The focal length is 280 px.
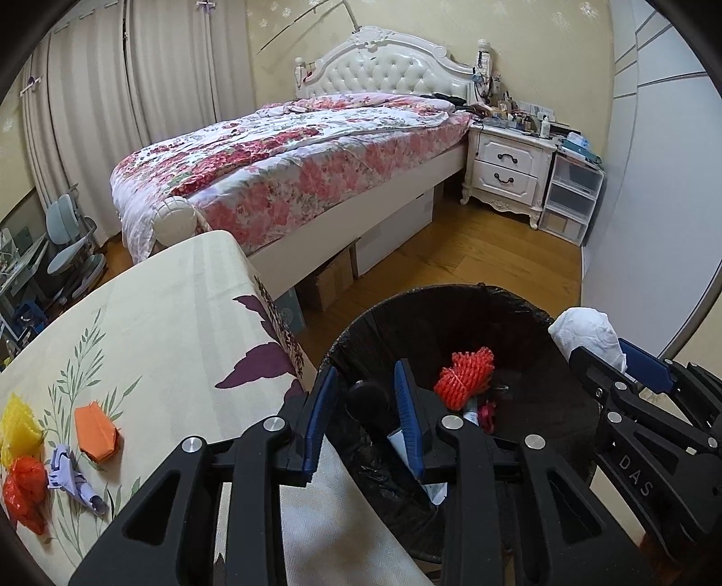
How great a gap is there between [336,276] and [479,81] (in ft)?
5.505

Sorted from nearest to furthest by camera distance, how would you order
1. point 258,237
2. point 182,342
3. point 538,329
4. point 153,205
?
point 182,342 → point 538,329 → point 153,205 → point 258,237

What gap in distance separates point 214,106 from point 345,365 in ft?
10.279

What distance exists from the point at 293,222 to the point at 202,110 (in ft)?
8.448

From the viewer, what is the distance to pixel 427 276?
119.0cm

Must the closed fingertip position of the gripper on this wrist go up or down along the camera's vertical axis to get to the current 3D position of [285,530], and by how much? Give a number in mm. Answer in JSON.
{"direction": "down", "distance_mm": 72}

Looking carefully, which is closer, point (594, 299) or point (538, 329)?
point (538, 329)

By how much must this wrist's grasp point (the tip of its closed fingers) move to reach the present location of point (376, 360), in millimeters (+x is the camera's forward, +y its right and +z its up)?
(143, 14, -23)

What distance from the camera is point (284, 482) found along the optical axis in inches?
2.44

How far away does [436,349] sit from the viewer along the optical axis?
1.053 feet

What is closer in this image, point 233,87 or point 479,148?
point 479,148

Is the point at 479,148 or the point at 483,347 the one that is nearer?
the point at 483,347

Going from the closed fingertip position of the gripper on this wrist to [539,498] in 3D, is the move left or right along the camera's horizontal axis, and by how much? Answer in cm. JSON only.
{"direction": "right", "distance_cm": 4.0}

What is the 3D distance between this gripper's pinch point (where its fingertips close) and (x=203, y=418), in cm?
9.9

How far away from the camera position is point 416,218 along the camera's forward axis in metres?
1.348

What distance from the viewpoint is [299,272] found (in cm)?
81.6

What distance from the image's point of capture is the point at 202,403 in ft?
0.460

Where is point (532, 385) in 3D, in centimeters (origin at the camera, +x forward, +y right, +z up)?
(27.0, 19.8, -9.7)

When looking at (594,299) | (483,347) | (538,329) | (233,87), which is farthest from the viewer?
(233,87)

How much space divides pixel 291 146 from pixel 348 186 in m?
0.231

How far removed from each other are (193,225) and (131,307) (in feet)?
0.966

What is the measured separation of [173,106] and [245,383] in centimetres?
301.5

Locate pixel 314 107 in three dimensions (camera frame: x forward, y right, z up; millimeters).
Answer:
(1446, -313, 1264)

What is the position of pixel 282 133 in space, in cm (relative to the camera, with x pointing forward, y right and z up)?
(70.2, -24.3, 51.5)

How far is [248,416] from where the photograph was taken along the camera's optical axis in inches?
5.40

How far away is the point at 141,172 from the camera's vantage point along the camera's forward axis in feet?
2.597

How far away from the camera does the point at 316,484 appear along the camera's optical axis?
0.372 feet
